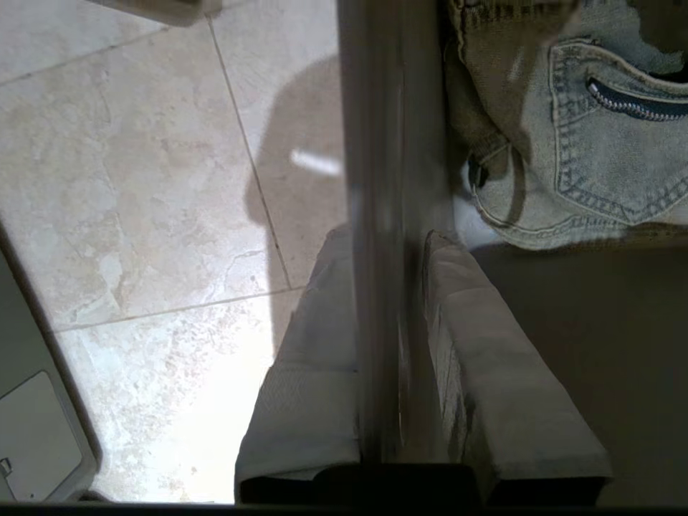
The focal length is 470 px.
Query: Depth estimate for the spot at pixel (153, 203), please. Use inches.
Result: 25.3 in
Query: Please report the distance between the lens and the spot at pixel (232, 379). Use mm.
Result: 698 mm
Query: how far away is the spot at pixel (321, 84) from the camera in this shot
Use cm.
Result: 55.8 cm
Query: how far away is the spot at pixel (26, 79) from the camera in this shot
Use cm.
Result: 63.0 cm
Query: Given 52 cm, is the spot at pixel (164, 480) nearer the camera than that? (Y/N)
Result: N
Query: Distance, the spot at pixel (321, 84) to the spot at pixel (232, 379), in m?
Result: 0.439 m
